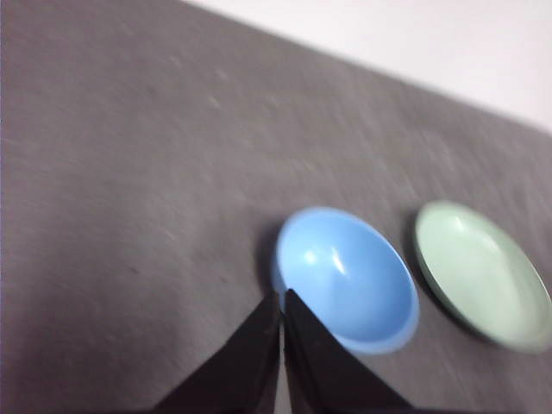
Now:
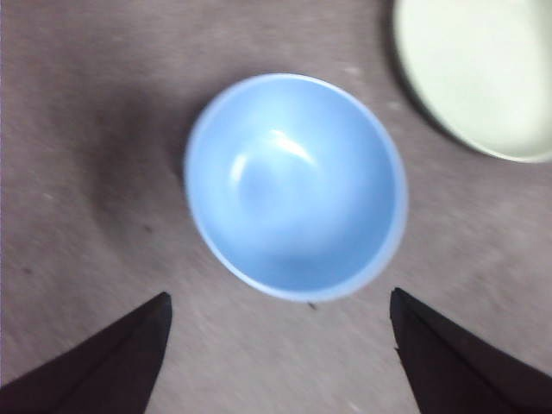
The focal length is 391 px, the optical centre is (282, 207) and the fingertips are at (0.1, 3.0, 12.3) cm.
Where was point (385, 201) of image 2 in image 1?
[401, 313]
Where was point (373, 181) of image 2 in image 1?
[394, 300]
